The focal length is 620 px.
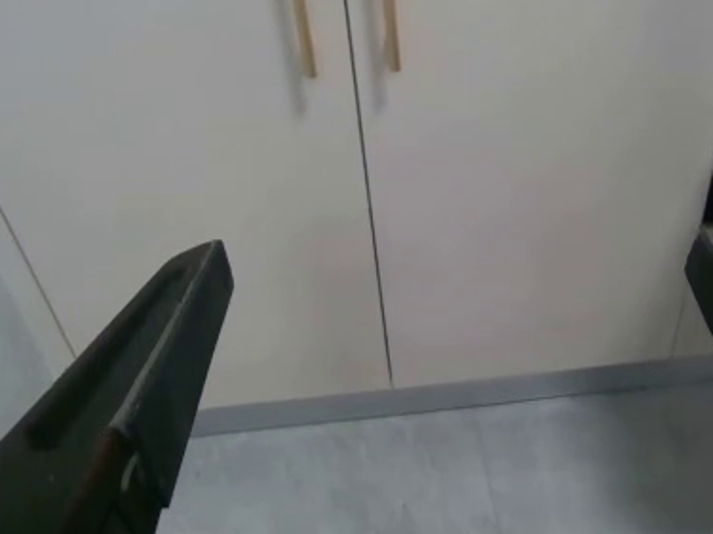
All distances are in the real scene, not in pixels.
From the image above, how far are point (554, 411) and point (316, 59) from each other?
650mm

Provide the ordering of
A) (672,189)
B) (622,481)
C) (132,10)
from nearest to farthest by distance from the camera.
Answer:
(132,10), (672,189), (622,481)

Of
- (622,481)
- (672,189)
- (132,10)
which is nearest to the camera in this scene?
(132,10)

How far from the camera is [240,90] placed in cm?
65.1

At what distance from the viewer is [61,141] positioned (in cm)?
67.2

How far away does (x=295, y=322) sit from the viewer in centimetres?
82.8

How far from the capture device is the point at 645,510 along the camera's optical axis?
0.829 m

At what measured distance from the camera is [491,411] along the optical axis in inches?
38.29

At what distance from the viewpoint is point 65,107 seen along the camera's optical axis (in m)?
0.652

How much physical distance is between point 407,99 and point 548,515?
0.598m

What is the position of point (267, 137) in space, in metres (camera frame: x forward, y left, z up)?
(0.681, 0.094, 0.138)

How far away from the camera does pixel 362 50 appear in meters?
0.633

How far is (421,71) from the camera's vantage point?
0.645 m

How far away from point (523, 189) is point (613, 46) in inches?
7.12

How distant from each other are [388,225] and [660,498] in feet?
1.823

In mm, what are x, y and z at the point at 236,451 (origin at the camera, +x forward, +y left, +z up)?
(970, 182, -284)

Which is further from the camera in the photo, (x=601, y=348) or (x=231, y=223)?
(x=601, y=348)

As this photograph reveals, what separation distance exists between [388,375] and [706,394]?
0.525 m

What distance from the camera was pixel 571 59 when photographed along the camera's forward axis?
64.1 centimetres

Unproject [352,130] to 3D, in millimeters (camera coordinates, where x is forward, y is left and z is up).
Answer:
(679, 3, 147)

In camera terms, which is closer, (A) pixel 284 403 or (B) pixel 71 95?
(B) pixel 71 95

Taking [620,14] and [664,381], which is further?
[664,381]

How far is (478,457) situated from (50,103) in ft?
2.351
